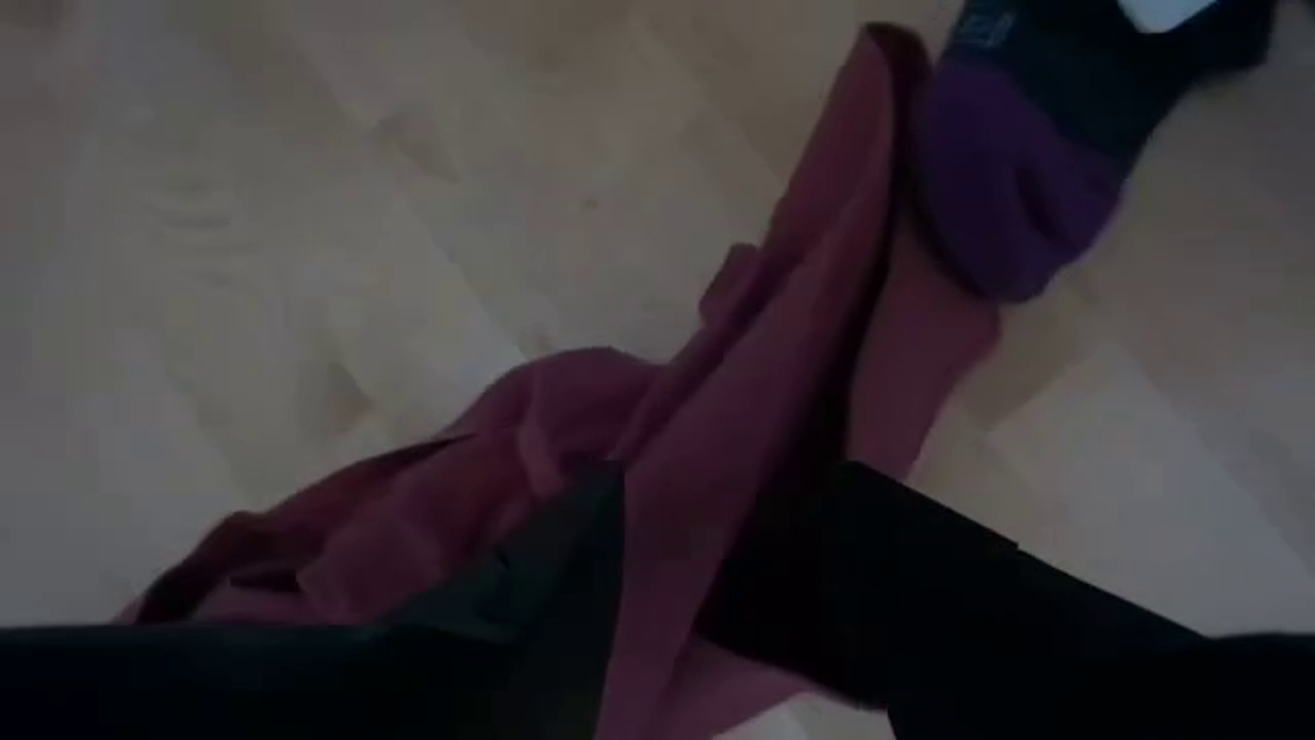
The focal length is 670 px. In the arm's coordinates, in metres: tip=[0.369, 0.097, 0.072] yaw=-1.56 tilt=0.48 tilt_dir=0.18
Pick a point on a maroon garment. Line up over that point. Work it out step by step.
Maroon garment: pixel (806, 383)
Going straight down, the gripper lands at: (726, 483)
Error right in the image ≈ 0.015 m
Error up in the image ≈ 0.018 m
Image right, in the arm's axes = (cos(yaw), sin(yaw)) = (cos(-1.56), sin(-1.56)) = (0.011, -1.000)
Image up, in the arm's axes = (-sin(yaw), cos(yaw)) = (1.000, 0.011)
Move = error right × image right + error up × image up = 0.015 × (0.011, -1.000) + 0.018 × (1.000, 0.011) = (0.018, -0.015) m
New position = tip + move = (0.369, 0.097) + (0.018, -0.015) = (0.387, 0.082) m
Length of the move = √(0.018² + (-0.015)²) = 0.023 m
Already lined up (within 0.02 m)? 0.023 ≥ 0.02, so no
